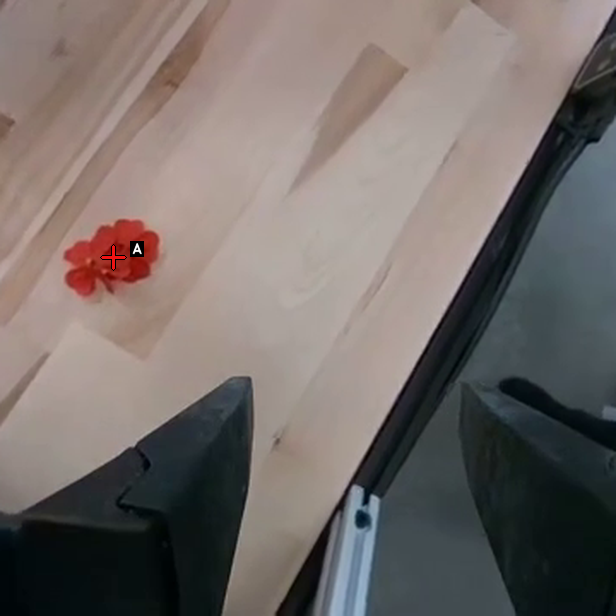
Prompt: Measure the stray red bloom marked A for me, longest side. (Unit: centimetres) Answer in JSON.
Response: {"result_cm": 5.5}

